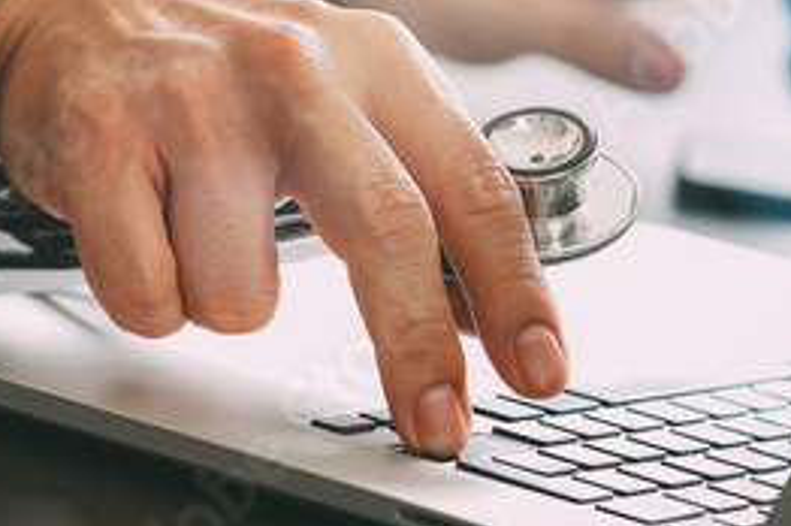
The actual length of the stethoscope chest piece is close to 1.8 inches.
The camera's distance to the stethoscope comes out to 26.5 inches.
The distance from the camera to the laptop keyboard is 23.3 inches.
